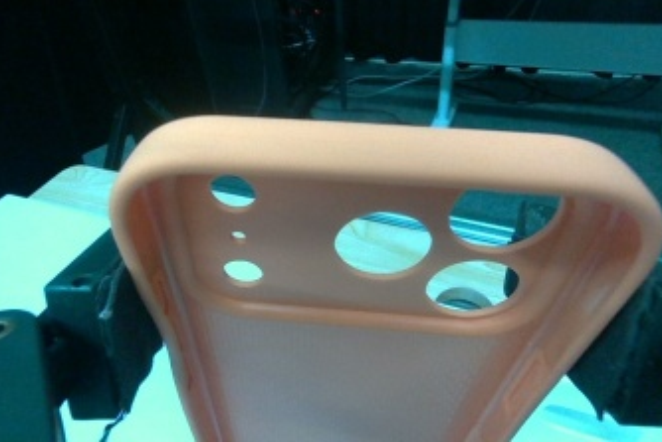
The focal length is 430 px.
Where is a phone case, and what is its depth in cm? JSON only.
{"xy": [379, 294], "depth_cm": 7.7}
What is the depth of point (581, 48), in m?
1.321
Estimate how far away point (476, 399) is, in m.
0.091
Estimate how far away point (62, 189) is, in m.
0.566
